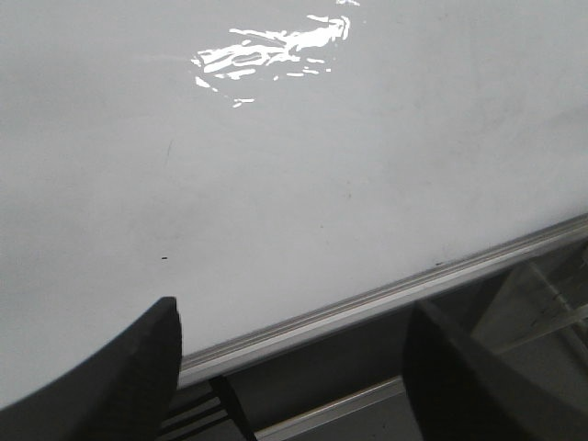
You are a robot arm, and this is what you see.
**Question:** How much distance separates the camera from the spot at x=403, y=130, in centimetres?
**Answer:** Around 28 cm

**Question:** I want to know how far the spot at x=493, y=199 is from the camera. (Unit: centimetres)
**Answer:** Around 31 cm

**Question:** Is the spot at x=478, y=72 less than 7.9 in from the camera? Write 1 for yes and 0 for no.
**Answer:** 0

